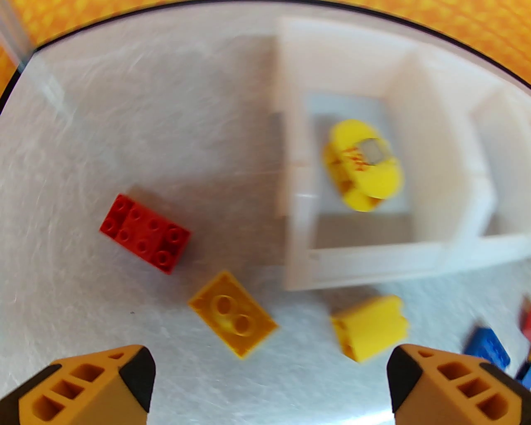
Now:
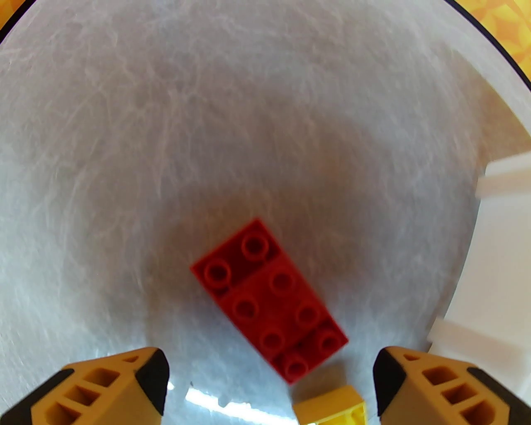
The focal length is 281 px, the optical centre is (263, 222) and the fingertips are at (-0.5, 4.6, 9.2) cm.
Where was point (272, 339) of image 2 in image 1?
[143, 246]
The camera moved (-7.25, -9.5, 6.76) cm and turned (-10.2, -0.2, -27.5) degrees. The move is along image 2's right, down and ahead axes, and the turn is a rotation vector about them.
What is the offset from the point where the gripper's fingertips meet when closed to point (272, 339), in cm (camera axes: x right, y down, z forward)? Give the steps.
In image 1: (143, 246)
Lens distortion: small
Corrected for the turn = (143, 246) rotated by (10.2, 0.2, 27.5) degrees = (156, 139)
Disparity in y = 139 − 339 = -200 px
Pixels from centre = 139 − 222 = -83 px
Depth = (focal length × move down − pixels from centre × move ahead) / disparity = (281 × (-9.5) − (-83) × 6.76) / (-200) = (-2669.5 − (-561.08)) / (-200) = -2108.42 / (-200) = 10.5 cm
Right of the camera ≈ 0.4 cm
Down from the camera ≈ 4.7 cm
Offset = (right, down, depth) − fingertips = (0.4, 4.7, 10.5) − (-0.5, 4.6, 9.2) = (0.9, 0.1, 1.3) cm
If I closed now, would that point be between the fingertips? maybe
